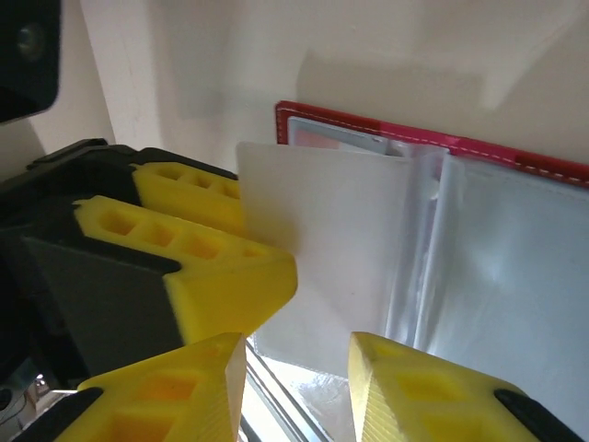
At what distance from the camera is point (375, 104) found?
0.119 metres

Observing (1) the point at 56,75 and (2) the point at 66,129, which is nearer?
(1) the point at 56,75

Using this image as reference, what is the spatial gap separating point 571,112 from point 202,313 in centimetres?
9.5

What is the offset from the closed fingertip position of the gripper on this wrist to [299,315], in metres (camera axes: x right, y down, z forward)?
(0.001, 0.003, 0.048)

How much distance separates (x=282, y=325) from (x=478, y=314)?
0.250ft

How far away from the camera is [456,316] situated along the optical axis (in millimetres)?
105

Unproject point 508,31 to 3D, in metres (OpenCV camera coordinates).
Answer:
(0.049, -0.043, 0.081)

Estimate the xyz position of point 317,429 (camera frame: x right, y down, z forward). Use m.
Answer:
(0.017, 0.140, 0.240)

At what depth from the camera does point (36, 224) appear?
92 millimetres

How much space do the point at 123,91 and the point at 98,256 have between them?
1.352 ft

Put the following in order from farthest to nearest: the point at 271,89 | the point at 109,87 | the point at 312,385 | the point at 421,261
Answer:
1. the point at 109,87
2. the point at 312,385
3. the point at 271,89
4. the point at 421,261

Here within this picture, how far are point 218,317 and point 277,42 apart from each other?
11.7cm

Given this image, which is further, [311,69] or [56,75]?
[311,69]

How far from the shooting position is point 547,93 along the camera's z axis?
7.8 cm

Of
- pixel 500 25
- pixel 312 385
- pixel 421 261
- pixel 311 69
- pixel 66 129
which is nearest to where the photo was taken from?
pixel 500 25

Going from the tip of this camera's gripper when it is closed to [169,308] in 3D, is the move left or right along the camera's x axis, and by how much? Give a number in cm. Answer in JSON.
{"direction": "left", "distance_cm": 3.2}

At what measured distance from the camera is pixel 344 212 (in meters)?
0.115

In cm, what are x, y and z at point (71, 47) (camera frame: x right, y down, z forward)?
(-32.0, -25.1, 51.7)

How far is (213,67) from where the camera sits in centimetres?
21.2

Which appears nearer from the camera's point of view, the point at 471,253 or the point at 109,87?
the point at 471,253

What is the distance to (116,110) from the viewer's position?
50.6 centimetres

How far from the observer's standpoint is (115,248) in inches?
3.49

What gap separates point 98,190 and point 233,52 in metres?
0.102

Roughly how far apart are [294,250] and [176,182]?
1.90 inches

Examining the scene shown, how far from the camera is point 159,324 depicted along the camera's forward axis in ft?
0.302

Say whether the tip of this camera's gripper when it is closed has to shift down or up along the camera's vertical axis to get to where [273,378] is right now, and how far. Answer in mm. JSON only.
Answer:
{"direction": "down", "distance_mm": 89}

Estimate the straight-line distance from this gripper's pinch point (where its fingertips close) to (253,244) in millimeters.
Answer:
33
